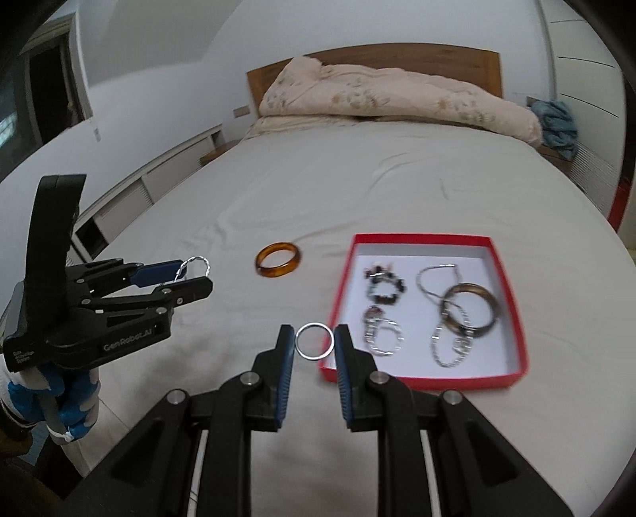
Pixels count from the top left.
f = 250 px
Looking through the camera, the surface at (154, 180) is about 1.384 m away.
Between the surface at (358, 138) and the surface at (131, 309), the more distant from the lens is the surface at (358, 138).
From where the picture was taken, the surface at (198, 239) is about 0.515 m away.
Looking through the camera, the surface at (222, 156) is about 1.208 m away.
The distance from the camera to the surface at (424, 340) is 0.242 m.
The direct distance between the surface at (198, 239) and the surface at (222, 156) works out to 0.927 m.
The surface at (358, 138) and the surface at (131, 309) are 0.987 m apart.
